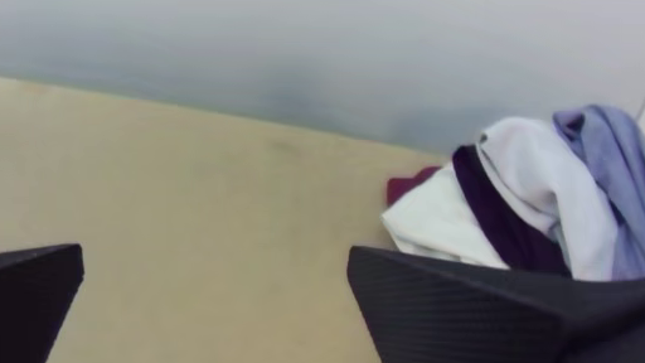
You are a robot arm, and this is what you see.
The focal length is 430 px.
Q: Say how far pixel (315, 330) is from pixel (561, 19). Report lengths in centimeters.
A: About 52.3 centimetres.
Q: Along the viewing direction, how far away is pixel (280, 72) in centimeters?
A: 57.7 centimetres.
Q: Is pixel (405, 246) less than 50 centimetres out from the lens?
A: Yes
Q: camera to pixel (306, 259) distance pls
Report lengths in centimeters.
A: Depth: 36.0 centimetres.
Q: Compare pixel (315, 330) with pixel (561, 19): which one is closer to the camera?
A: Pixel (315, 330) is closer to the camera.
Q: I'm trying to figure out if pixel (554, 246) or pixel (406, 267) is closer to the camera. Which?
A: Closer: pixel (406, 267)
